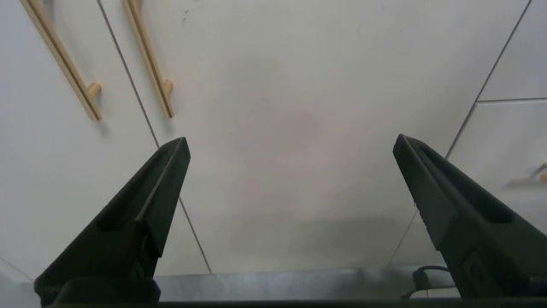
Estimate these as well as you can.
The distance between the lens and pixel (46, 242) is 51.0cm.
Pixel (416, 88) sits 31.8cm from the camera.
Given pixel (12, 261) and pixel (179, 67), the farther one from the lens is pixel (12, 261).
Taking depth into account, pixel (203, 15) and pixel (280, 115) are 13.6cm apart.
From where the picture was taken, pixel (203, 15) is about 25.1cm away.
